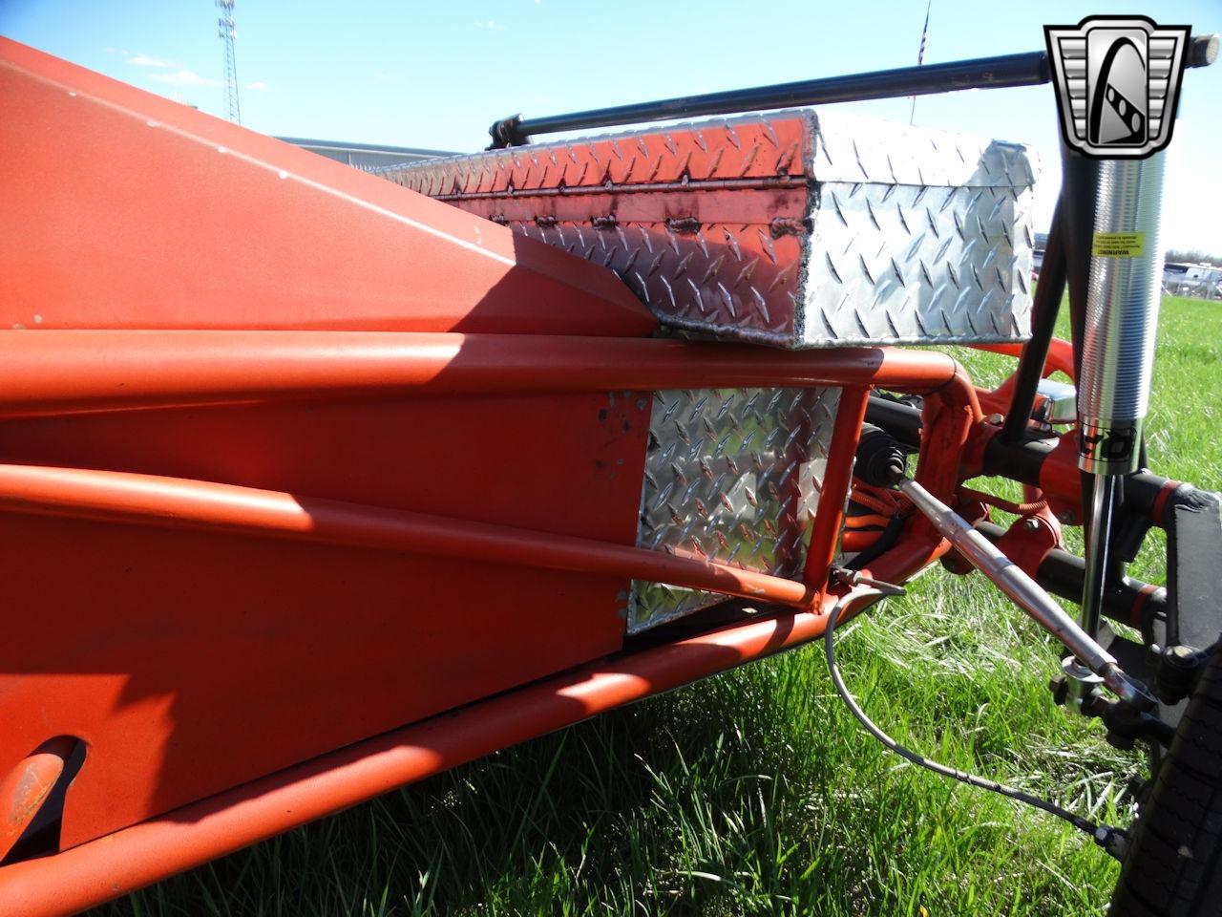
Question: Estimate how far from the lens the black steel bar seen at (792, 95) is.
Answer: approximately 1360 millimetres

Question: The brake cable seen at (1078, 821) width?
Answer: approximately 9 millimetres

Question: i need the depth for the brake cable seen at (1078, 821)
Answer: approximately 1010 millimetres

